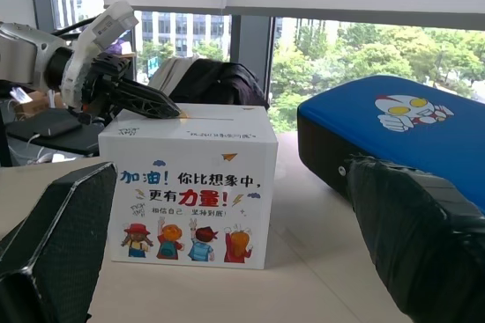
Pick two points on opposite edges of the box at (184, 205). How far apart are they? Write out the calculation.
Physical size ≈ 17.1 cm
Opposite edges: (182, 264), (190, 104)
Size in pixels = √((190 - 182)² + (264 - 104)²) = 160 px
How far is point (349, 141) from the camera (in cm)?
42.8
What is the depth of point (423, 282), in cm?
6.7
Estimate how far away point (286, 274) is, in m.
0.335
